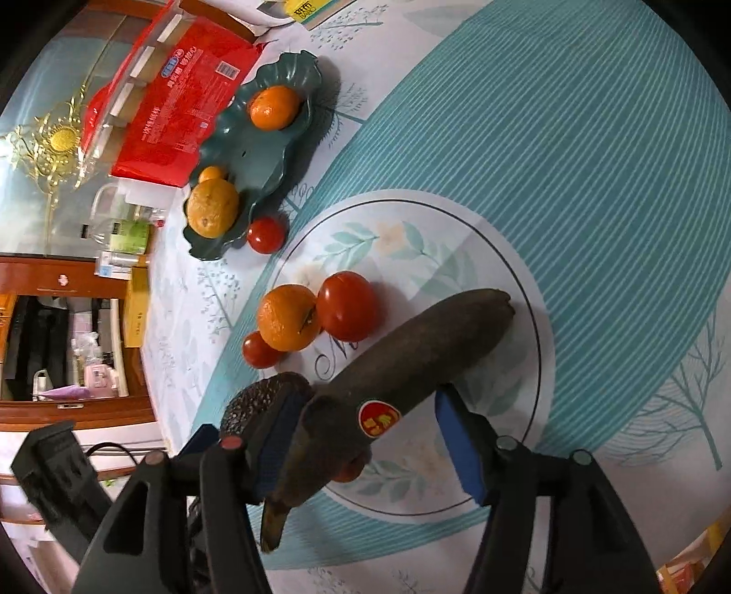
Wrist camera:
[request] What depth would a depth sensor at the camera report for the round white placemat at (503, 229), in centimeters? Round it.
[reply] approximately 11 centimeters
[request] What's the distance to the spot at pixel (303, 357) from the camera position, in centimeters? Round it.
[reply] approximately 18 centimeters
[request] What distance is the dark banana at (411, 361) from the camera at, in centimeters? Round it.
[reply] approximately 11 centimeters
[request] Straight-line distance, the spot at pixel (401, 468) to the white plate at (502, 265), in centimeters? Round it.
[reply] approximately 12 centimeters
[request] Am I right that the spot at pixel (269, 260) is closer to the camera than the white plate at (502, 265), or not?
[reply] no
[request] depth from camera for the spot at pixel (436, 89)
(in centimeters) Round it.
[reply] approximately 13 centimeters
[request] What's the camera's distance to the spot at pixel (212, 416), in centimeters? Round it.
[reply] approximately 27 centimeters
[request] Work out how far the spot at pixel (401, 468) is from the camera's viewpoint. (in centimeters) Round it.
[reply] approximately 14 centimeters
